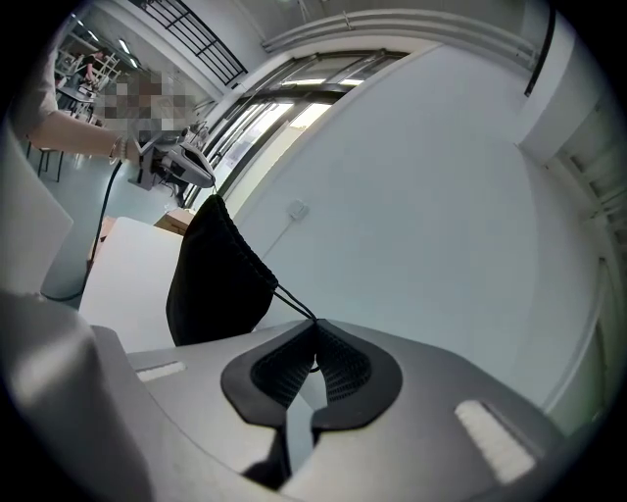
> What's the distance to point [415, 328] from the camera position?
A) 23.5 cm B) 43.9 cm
B
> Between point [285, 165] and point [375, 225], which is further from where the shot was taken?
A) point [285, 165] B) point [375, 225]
A
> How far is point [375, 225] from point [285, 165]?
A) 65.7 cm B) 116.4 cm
A
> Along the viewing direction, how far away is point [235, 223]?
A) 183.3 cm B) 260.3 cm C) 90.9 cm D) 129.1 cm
C
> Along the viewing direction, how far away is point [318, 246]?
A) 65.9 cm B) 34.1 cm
A
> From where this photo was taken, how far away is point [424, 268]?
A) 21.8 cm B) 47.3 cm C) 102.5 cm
B
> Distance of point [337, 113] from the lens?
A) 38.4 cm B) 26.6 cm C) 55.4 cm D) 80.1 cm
D
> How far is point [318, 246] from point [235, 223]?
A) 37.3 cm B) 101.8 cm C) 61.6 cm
C
